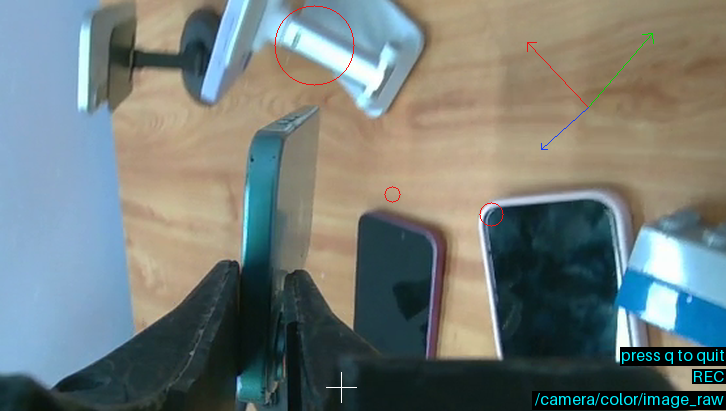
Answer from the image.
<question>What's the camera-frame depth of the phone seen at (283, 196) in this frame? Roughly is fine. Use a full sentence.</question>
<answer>Looking through the camera, the phone seen at (283, 196) is about 5 inches away.</answer>
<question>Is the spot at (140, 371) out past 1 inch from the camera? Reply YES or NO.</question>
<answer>YES</answer>
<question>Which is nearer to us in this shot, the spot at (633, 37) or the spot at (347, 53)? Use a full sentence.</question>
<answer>Of the spot at (633, 37) and the spot at (347, 53), the one in front from the camera's view is the spot at (633, 37).</answer>
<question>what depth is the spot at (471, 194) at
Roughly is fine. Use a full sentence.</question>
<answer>The estimated depth of the spot at (471, 194) from the camera is 13 inches.</answer>
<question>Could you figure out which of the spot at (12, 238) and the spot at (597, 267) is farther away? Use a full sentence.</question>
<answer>As for the spot at (12, 238) and the spot at (597, 267), the farther away is the spot at (12, 238).</answer>
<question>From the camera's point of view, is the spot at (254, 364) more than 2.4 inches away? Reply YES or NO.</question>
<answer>YES</answer>
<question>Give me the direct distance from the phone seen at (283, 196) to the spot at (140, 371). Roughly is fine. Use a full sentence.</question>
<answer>The estimated distance from the spot at (140, 371) to the phone seen at (283, 196) is 3 inches.</answer>
